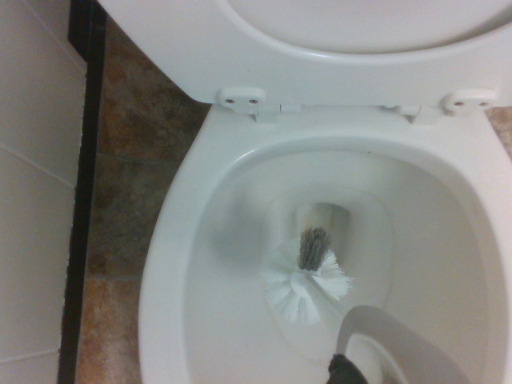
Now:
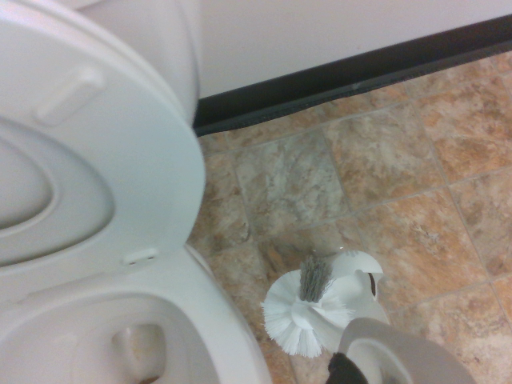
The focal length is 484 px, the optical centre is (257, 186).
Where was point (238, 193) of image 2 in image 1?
hidden
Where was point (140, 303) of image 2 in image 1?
[361, 175]
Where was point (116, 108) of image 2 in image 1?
out of view
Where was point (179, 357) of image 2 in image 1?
[373, 250]
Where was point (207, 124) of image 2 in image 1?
hidden
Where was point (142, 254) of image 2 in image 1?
[475, 94]
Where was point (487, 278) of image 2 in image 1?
out of view
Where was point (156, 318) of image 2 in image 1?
[353, 202]
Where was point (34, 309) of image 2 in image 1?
[290, 131]
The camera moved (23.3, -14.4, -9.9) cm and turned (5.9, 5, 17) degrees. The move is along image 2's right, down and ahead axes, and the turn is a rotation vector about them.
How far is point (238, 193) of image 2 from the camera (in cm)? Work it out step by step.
Same point in image 1: hidden, so can't triangulate
Estimated depth ≈ 98.4 cm
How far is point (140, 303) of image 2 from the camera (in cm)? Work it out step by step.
Same point in image 1: (361, 175)
Lens distortion: small
Corrected for the turn = (361, 175) rotated by (-5.9, -5, -17) degrees = (318, 201)
Shift in x = 318 − 140 = 178 px
Pixels from centre = 318 − 257 = 61 px
Depth = (focal length × move right − pixels from centre × move ahead) ÷ shift = (484 × 23.3 − 61 × (-9.9)) ÷ 178 = (11277.2 − (-603.9)) ÷ 178 = 11881.1 ÷ 178 = 66.7 cm
